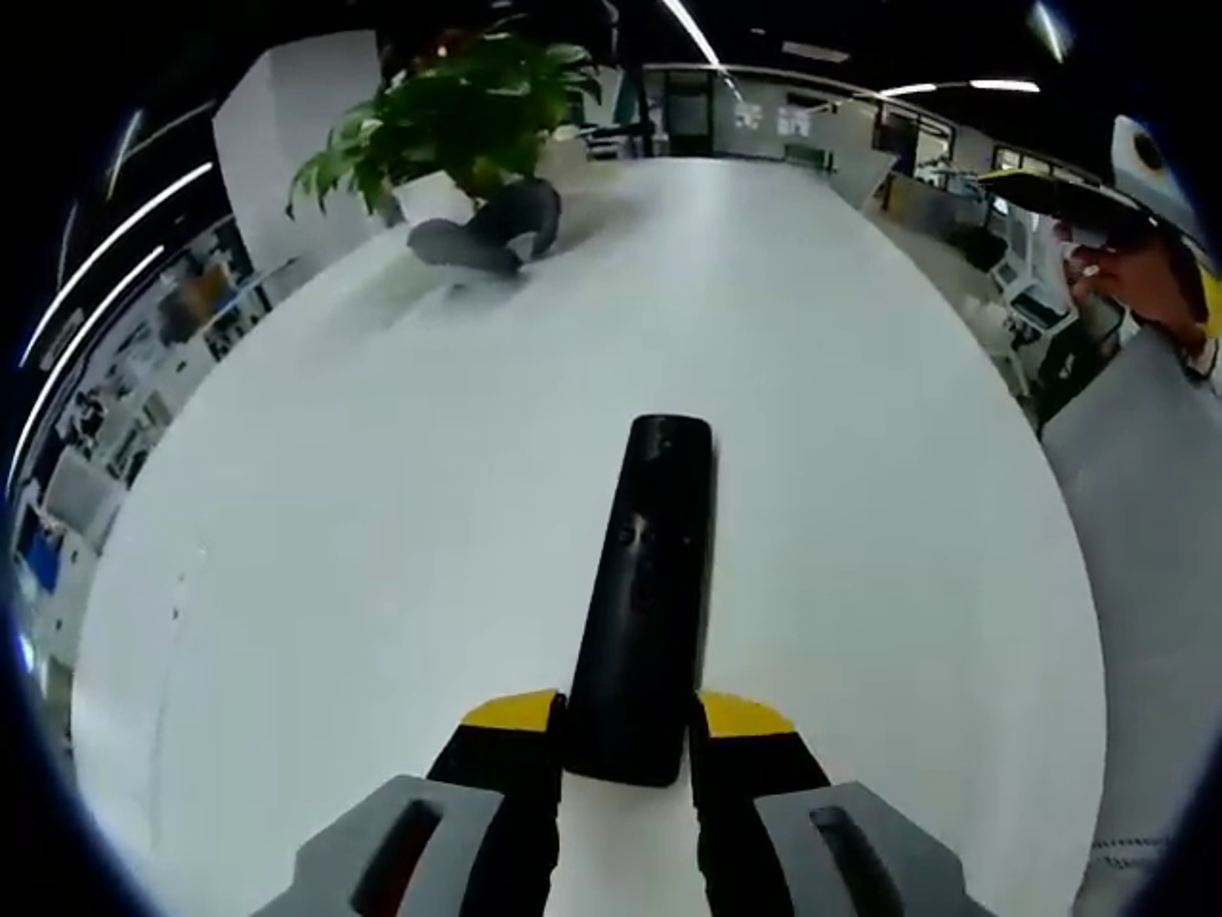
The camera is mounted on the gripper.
(1) The black remote control or the white counter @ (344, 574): which one is farther away from the camera?
Solution: the white counter
(2) For a 6.6 cm opening, is the black remote control narrow enough?
Solution: yes
